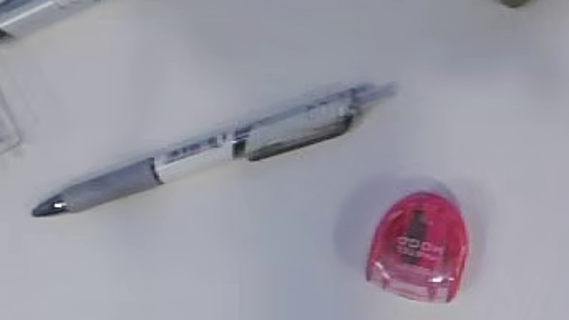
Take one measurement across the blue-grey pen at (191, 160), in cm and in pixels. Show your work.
True span ≈ 14.6 cm
Edge pixels: (33, 213), (378, 100)
Span in the image = √((378 - 33)² + (213 - 100)²) = 363 px
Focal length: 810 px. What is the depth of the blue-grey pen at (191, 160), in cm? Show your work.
Distance = focal length × true span / span in the image = 810 × 14.6 / 363 = 32.6 cm
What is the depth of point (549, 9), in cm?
30.8
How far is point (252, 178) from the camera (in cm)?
32.7
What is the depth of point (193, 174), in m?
0.328
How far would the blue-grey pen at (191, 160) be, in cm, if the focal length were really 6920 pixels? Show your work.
Distance = focal length × true span / span in the image = 6920 × 14.6 / 363 = 278.3 cm
